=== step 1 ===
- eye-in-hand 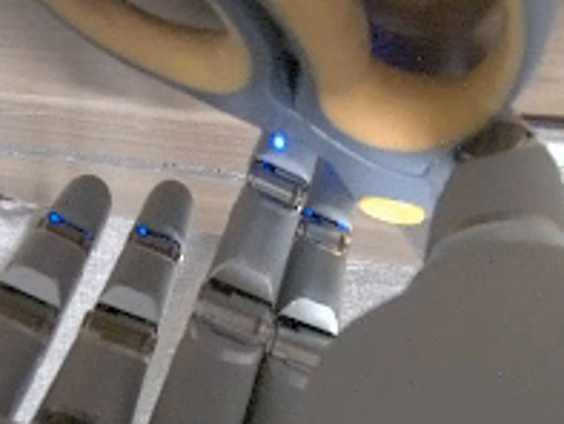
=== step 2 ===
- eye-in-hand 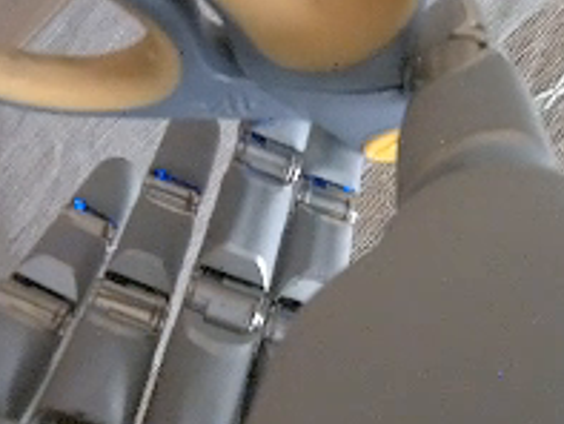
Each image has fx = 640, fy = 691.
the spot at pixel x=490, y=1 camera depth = 20.4 inches
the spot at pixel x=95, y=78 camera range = 4.5 inches
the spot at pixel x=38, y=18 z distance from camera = 20.5 inches
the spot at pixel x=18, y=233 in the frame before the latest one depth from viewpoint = 26.2 inches
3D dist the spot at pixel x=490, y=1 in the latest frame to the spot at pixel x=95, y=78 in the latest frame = 18.3 inches
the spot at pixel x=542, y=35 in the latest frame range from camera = 20.4 inches
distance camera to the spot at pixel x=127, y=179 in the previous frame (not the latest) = 14.6 inches
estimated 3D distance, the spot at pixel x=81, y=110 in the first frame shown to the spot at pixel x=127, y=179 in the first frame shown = 5.3 inches
